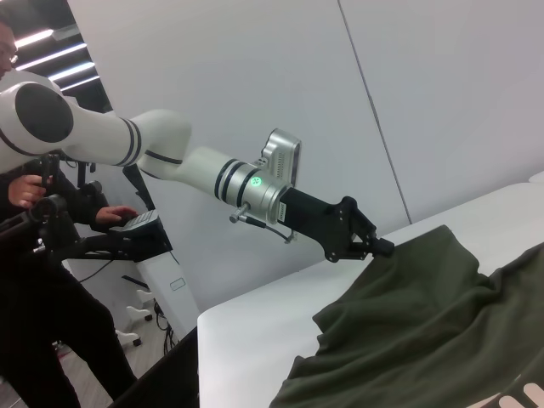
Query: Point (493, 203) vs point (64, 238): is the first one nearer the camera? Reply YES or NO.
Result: YES
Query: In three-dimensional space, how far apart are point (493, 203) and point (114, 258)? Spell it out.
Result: fifty-three inches
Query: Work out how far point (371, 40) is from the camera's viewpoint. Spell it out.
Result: thirty-five inches
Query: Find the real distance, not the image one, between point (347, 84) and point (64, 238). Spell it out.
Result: forty-five inches
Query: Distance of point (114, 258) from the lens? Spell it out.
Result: seventy-one inches
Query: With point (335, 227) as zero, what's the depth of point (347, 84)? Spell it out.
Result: twelve inches
